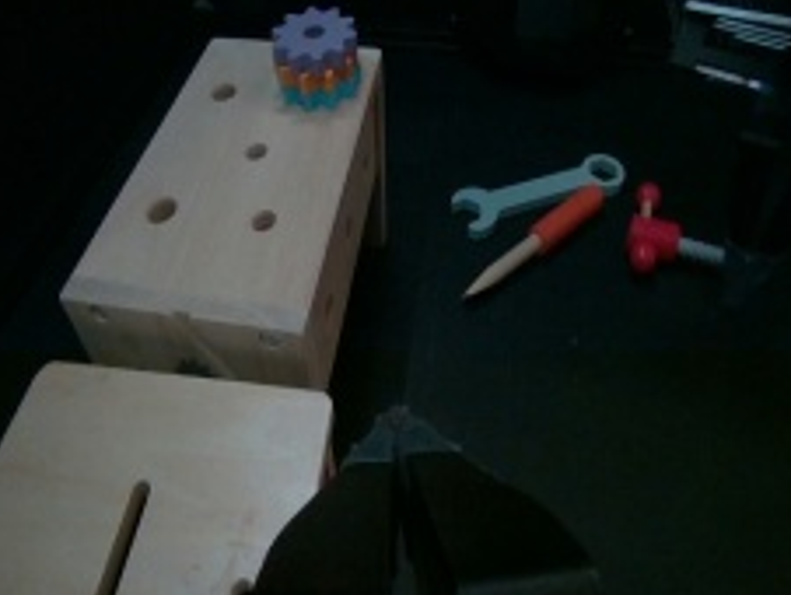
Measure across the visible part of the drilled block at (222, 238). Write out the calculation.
Real size ≈ 15.1 cm
Edges: (208, 366), (246, 39)
Size in the image = √((246 - 208)² + (366 - 39)²) = 329 px
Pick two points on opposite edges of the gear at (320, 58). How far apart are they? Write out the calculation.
Real size ≈ 3.8 cm
Edges: (274, 63), (354, 55)
Size in the image = √((354 - 274)² + (63 - 55)²) = 80 px
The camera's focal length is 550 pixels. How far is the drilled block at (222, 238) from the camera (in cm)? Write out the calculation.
Depth = focal length × real size / size in the image = 550 × 15.1 / 329 = 25.2 cm
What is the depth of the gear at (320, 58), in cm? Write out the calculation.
Depth = focal length × real size / size in the image = 550 × 3.8 / 80 = 26.1 cm
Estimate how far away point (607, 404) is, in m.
0.287
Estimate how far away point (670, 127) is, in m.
0.397
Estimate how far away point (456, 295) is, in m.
0.329
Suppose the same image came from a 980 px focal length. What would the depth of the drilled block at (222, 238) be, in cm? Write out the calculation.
Depth = focal length × real size / size in the image = 980 × 15.1 / 329 = 45.0 cm
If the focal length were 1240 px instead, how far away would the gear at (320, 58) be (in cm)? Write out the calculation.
Depth = focal length × real size / size in the image = 1240 × 3.8 / 80 = 58.9 cm
